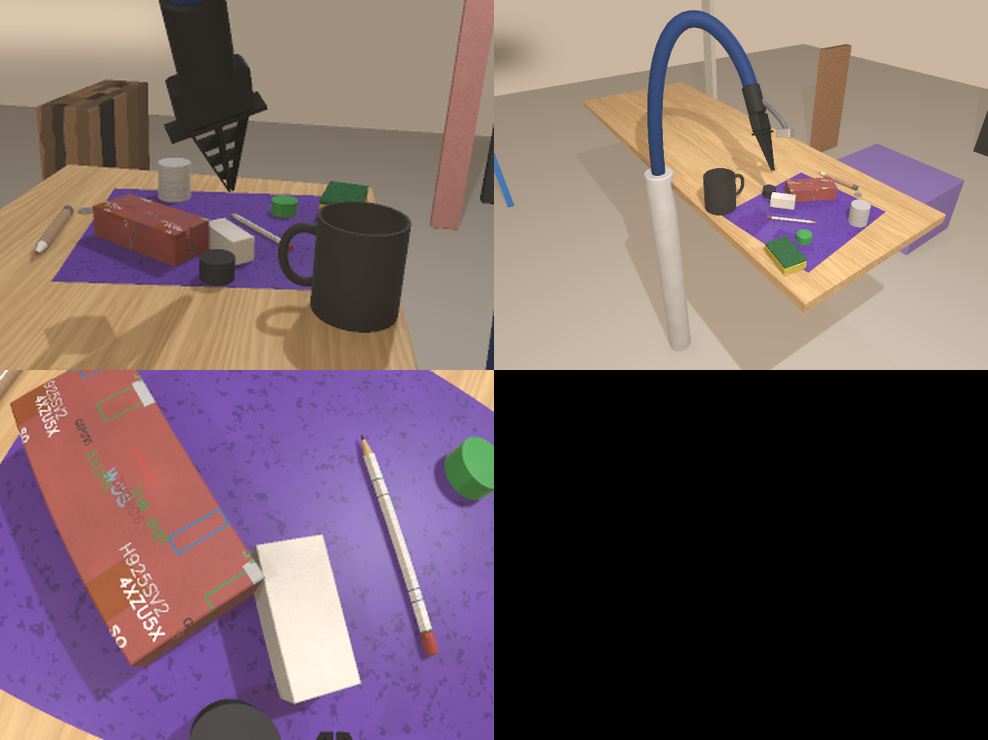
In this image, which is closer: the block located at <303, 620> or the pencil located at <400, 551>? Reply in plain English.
The block, by the look of it.
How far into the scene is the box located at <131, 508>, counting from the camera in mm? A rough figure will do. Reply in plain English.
Close to 153 millimetres.
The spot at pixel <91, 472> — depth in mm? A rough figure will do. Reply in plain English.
That's 155 millimetres.
